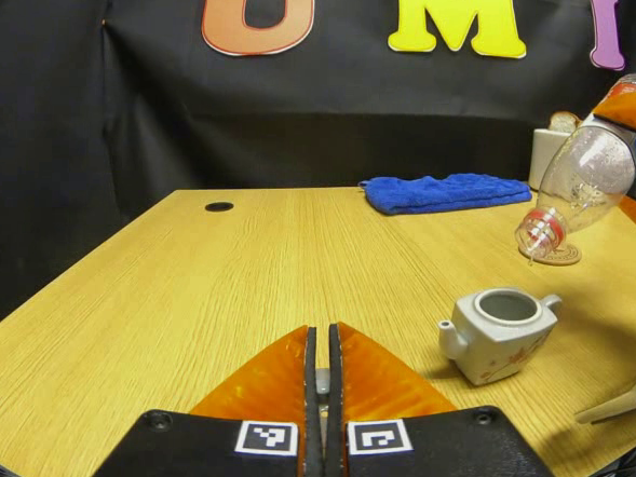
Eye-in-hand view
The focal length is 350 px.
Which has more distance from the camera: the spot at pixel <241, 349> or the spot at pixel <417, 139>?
the spot at pixel <417, 139>
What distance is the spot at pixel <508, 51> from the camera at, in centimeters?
59.9 cm
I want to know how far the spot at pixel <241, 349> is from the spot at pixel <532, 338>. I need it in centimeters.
20.6 cm
